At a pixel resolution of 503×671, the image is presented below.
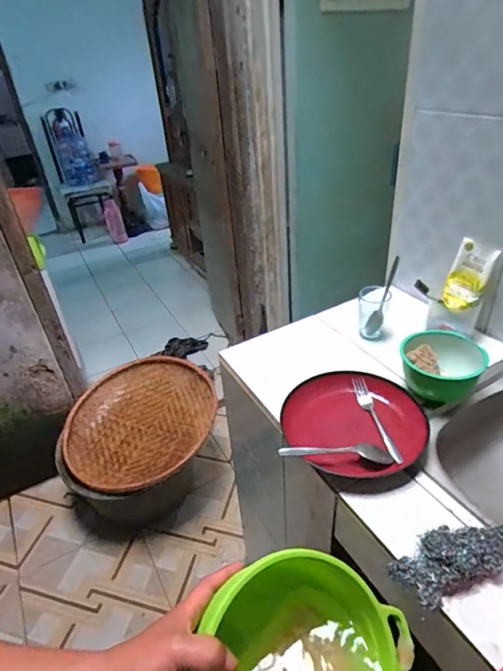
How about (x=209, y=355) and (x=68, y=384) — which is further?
(x=209, y=355)

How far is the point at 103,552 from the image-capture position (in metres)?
1.45

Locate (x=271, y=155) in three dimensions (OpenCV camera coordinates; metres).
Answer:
(0.067, -0.606, 1.404)

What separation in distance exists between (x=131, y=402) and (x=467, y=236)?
1.29 m

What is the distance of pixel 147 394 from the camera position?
5.374 feet

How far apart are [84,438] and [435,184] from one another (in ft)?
4.48

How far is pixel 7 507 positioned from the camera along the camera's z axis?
157.5cm

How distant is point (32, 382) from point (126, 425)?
0.36m

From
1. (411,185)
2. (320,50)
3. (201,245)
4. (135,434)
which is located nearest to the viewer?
(411,185)

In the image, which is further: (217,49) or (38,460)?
(38,460)

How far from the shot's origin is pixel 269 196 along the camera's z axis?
150.6 cm

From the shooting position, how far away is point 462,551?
48.3 centimetres

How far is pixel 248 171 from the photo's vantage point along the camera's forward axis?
1454 millimetres

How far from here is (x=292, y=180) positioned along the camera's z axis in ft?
4.77

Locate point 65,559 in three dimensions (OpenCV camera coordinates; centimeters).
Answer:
(-63.3, 76.2, 142.2)

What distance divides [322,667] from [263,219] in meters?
1.38

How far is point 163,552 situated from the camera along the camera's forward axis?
1.44 m

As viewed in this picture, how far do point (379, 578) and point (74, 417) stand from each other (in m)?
1.28

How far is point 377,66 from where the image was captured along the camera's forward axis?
51.25 inches

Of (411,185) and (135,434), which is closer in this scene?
(411,185)

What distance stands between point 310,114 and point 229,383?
3.120 ft

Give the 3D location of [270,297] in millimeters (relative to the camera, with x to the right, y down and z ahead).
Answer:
(80, -164, 1795)

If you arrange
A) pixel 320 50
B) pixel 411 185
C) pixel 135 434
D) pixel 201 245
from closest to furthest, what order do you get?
pixel 411 185 → pixel 320 50 → pixel 135 434 → pixel 201 245
